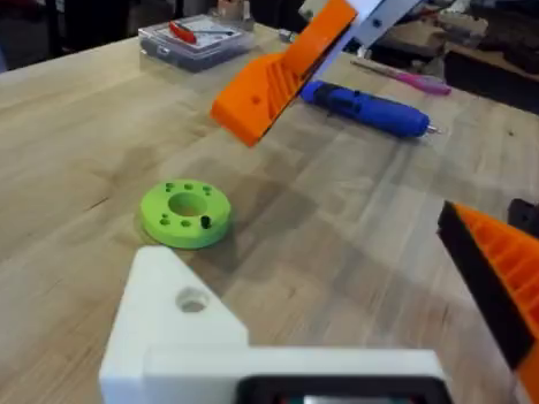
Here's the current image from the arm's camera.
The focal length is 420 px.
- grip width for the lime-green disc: 8.4 cm
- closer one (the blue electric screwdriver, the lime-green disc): the lime-green disc
